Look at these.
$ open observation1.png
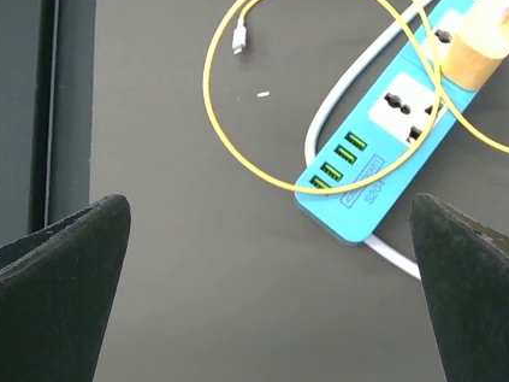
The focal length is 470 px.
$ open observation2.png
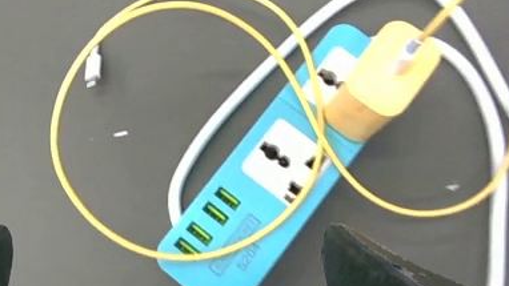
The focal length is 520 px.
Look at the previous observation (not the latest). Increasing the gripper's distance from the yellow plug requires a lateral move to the left.
